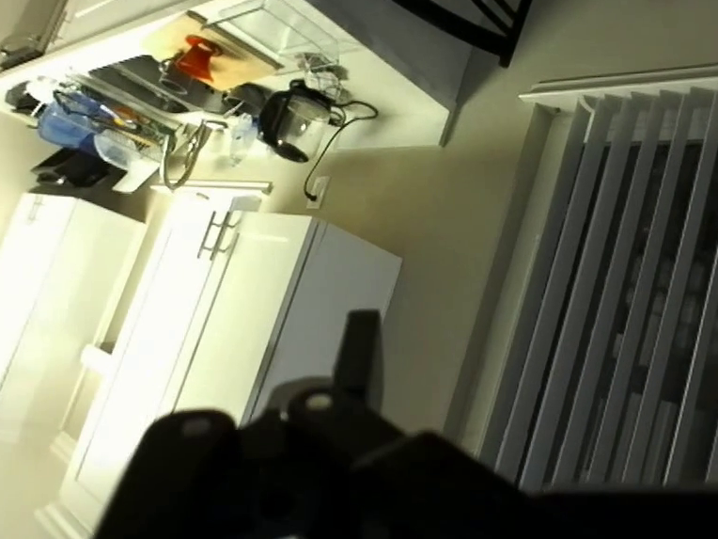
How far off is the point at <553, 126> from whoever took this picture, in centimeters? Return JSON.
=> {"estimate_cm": 185.0}
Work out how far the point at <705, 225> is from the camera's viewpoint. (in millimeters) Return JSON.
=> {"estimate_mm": 1467}
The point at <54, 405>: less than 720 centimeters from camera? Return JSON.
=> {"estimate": true}
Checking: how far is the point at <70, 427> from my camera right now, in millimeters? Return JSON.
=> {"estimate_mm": 3743}
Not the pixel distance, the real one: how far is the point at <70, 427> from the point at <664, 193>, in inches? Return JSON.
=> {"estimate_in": 128.0}
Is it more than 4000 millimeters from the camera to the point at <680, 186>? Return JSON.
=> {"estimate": false}
